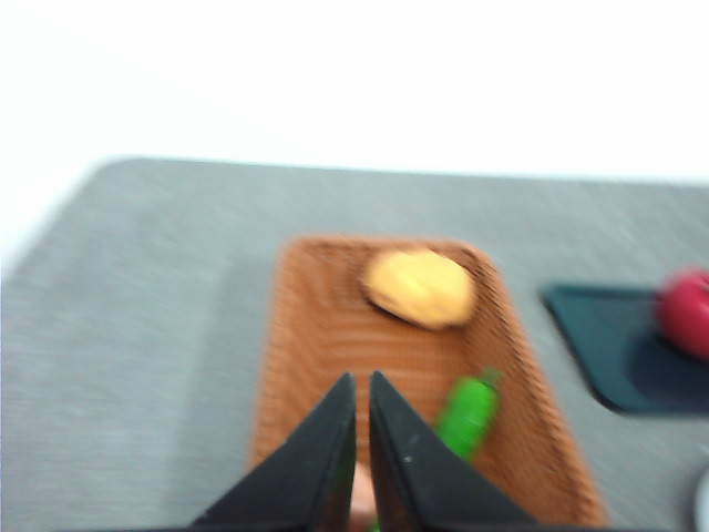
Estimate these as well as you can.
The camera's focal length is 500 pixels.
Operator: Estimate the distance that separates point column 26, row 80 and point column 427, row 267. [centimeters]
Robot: approx. 55.6 centimeters
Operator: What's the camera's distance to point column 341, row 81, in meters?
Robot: approx. 0.654 meters
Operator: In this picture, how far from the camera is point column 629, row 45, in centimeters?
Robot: approx. 65.8 centimeters
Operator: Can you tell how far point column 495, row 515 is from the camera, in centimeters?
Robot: approx. 6.8 centimeters
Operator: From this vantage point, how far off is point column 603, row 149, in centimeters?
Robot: approx. 75.1 centimeters
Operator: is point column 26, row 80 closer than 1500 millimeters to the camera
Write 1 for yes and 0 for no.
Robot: 1
